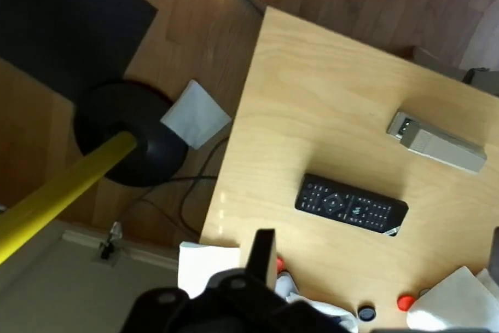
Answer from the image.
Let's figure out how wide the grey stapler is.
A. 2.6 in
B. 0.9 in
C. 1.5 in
C. 1.5 in
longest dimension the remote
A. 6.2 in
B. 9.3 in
A. 6.2 in
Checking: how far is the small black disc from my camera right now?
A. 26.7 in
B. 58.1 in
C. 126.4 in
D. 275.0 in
A. 26.7 in
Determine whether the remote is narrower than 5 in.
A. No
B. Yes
B. Yes
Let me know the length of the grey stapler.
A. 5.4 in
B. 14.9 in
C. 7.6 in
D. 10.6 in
A. 5.4 in
